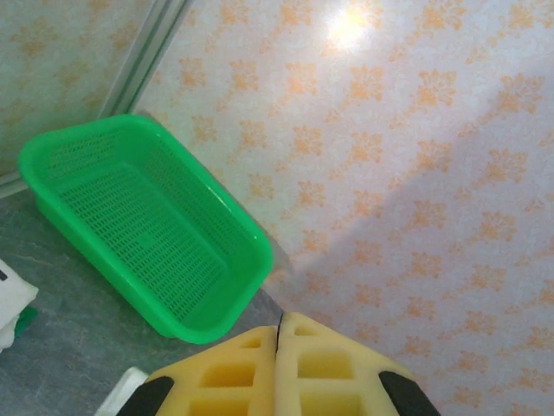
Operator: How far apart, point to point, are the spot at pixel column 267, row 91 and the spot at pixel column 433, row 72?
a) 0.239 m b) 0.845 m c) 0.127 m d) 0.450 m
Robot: a
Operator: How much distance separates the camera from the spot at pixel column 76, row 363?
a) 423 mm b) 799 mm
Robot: a
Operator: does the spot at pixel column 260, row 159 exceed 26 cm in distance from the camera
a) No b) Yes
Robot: b
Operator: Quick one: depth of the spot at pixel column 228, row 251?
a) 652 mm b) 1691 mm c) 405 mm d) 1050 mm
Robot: a
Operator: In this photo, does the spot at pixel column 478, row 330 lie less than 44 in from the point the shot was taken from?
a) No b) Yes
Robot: b
